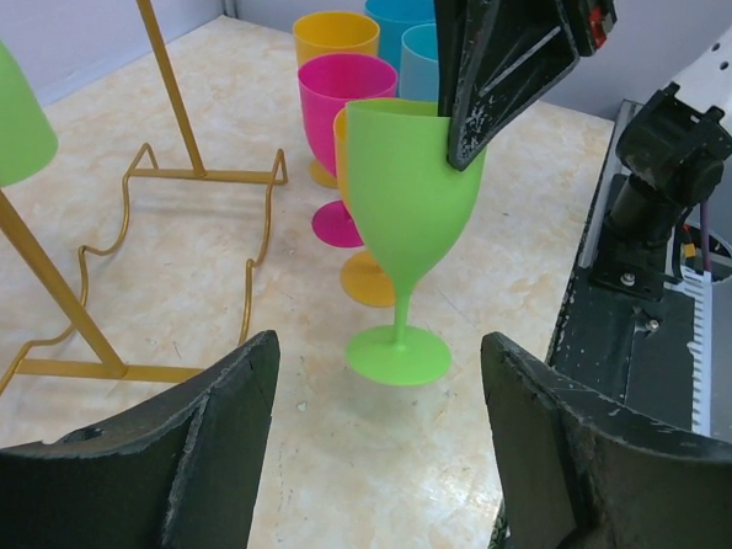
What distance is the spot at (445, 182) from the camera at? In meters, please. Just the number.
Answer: 0.250
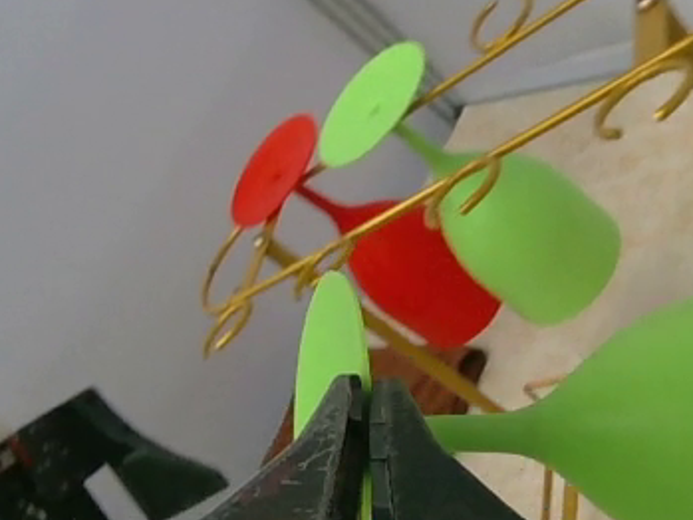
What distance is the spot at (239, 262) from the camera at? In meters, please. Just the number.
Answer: 0.965
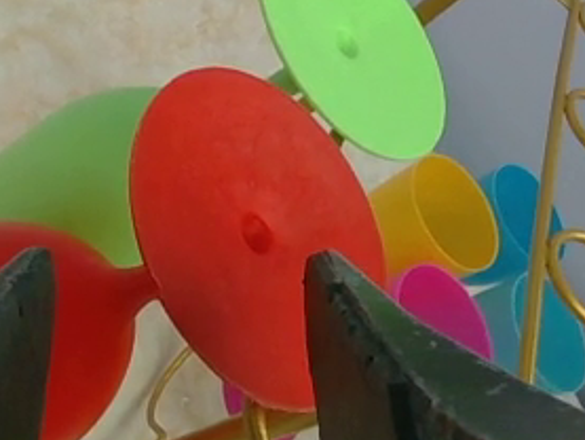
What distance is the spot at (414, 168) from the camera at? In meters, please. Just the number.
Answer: 0.552
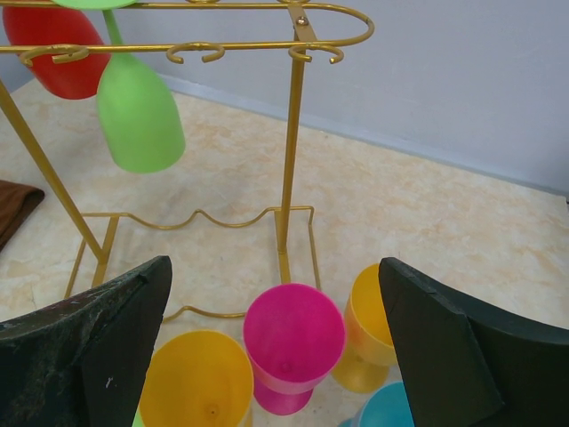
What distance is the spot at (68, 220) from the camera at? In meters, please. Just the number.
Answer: 0.530
